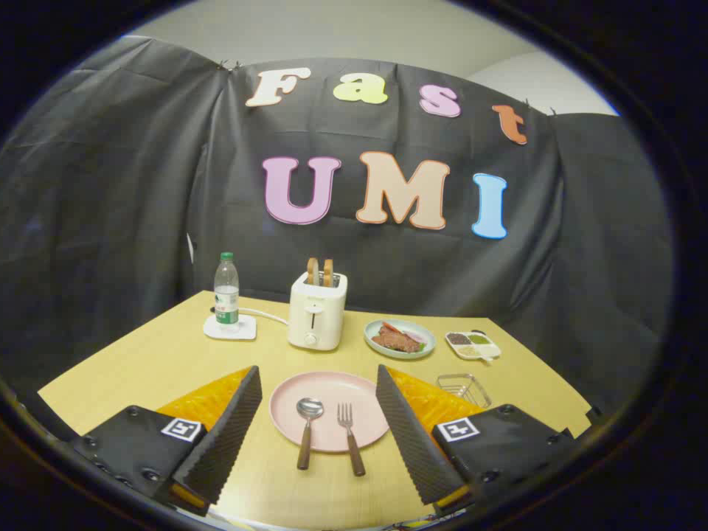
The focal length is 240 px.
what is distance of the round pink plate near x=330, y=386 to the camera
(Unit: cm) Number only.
40.7
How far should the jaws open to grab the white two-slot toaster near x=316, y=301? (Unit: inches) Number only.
4.6
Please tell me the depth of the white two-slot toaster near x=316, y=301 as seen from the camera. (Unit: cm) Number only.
50.8
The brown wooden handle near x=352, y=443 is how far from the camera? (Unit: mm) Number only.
251
